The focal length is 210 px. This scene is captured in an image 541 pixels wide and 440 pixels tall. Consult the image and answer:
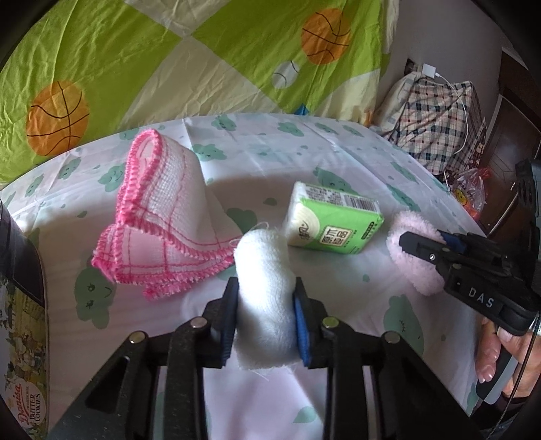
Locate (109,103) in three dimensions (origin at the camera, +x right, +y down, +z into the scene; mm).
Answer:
(-265, -220, 226)

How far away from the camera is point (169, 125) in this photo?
0.31 meters

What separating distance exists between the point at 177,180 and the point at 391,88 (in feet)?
2.36

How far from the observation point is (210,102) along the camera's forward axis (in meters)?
0.34

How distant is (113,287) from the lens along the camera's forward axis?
0.12 meters

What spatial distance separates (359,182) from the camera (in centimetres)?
25.7

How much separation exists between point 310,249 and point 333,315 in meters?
0.06

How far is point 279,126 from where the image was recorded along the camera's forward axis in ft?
1.16

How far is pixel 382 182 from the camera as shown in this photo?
271 mm

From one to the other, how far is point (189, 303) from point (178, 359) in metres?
0.07

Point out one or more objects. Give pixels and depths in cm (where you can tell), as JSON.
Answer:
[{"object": "printed cookie tin", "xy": [20, 338]}, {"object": "pink-edged gauze cloth", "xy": [162, 223], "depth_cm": 10.3}, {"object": "white rolled towel", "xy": [264, 288], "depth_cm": 9.7}, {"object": "green tissue pack", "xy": [333, 223], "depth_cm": 13.8}]

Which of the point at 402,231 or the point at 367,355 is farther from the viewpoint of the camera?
the point at 402,231

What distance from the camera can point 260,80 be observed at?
0.34 meters

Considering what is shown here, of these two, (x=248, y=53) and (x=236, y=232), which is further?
(x=248, y=53)

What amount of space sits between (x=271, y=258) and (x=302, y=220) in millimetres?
43

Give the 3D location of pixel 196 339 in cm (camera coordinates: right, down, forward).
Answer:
(-2.6, 4.1, 6.8)

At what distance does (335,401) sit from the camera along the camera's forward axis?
0.04 metres

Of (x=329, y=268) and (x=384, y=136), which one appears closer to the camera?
(x=329, y=268)
